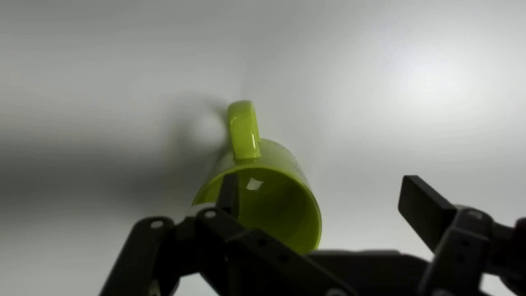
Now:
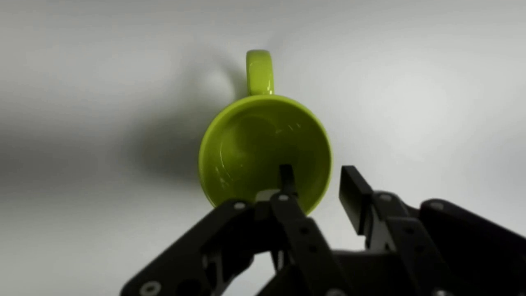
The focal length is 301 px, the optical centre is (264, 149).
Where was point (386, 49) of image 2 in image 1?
[379, 61]
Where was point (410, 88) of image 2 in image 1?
[416, 91]
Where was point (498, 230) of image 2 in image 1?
on the gripper
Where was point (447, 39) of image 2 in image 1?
[443, 26]
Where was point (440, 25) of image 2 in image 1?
[431, 13]
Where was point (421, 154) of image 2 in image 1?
[446, 151]
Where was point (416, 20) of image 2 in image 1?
[403, 18]
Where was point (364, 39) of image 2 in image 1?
[352, 59]
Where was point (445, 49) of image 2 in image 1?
[444, 38]
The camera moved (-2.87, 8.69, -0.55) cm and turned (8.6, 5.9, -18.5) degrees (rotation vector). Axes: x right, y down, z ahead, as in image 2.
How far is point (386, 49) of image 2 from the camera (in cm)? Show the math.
Match in image 1: (379, 61)
Lens distortion: small
Without the rotation = (379, 61) rotated by (-8.6, -5.9, 18.5) degrees = (356, 143)
Disparity in y = 143 − 49 = 94 px
Pixels from centre = 143 − 149 = -6 px
Depth = (focal length × move down − pixels from centre × move ahead) ÷ disparity = (301 × 8.69 − (-6) × (-0.55)) ÷ 94 = (2615.69 − 3.3) ÷ 94 = 2612.39 ÷ 94 = 27.8 cm
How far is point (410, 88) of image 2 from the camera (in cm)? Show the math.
Match in image 1: (416, 91)
Lens distortion: small
Without the rotation = (416, 91) rotated by (-8.6, -5.9, 18.5) degrees = (381, 181)
Disparity in y = 181 − 88 = 93 px
Pixels from centre = 181 − 149 = 32 px
Depth = (focal length × move down − pixels from centre × move ahead) ÷ disparity = (301 × 8.69 − 32 × (-0.55)) ÷ 93 = (2615.69 − (-17.6)) ÷ 93 = 2633.29 ÷ 93 = 28.3 cm
